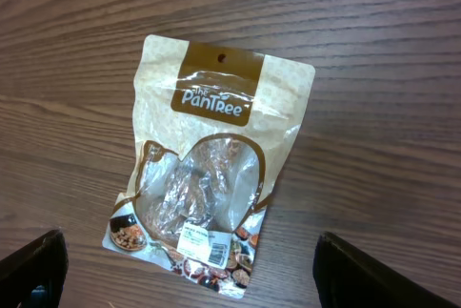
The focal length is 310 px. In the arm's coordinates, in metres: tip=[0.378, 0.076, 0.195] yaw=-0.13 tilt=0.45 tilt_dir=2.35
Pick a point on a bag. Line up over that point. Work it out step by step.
Bag: pixel (222, 101)
Going straight down, the gripper lands at: (267, 143)
Error right in the picture ≈ -0.039 m
Error up in the picture ≈ 0.036 m
Picture right, in the arm's axes = (cos(yaw), sin(yaw)) = (cos(-0.13), sin(-0.13)) = (0.992, -0.130)
Picture up, in the arm's axes = (-sin(yaw), cos(yaw)) = (0.130, 0.992)
Move = error right · picture right + error up · picture up = -0.039 · (0.992, -0.130) + 0.036 · (0.130, 0.992) = (-0.034, 0.041) m
Target = tip + move = (0.378, 0.076) + (-0.034, 0.041) = (0.344, 0.117) m
Length of the move = √((-0.034)² + 0.041²) = 0.053 m
Lined up already (within 0.02 m)? 0.053 ≥ 0.02, so no
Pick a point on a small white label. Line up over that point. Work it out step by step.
Small white label: pixel (203, 245)
Going straight down, the gripper lands at: (267, 143)
Error right in the picture ≈ -0.053 m
Error up in the picture ≈ -0.100 m
Picture right, in the arm's axes = (cos(yaw), sin(yaw)) = (cos(-0.13), sin(-0.13)) = (0.992, -0.130)
Picture up, in the arm's axes = (-sin(yaw), cos(yaw)) = (0.130, 0.992)
Move = error right · picture right + error up · picture up = -0.053 · (0.992, -0.130) + (-0.100) · (0.130, 0.992) = (-0.066, -0.092) m
Target = tip + move = (0.378, 0.076) + (-0.066, -0.092) = (0.312, -0.016) m
Length of the move = √((-0.066)² + (-0.092)²) = 0.113 m
Lined up already (within 0.02 m)? 0.113 ≥ 0.02, so no
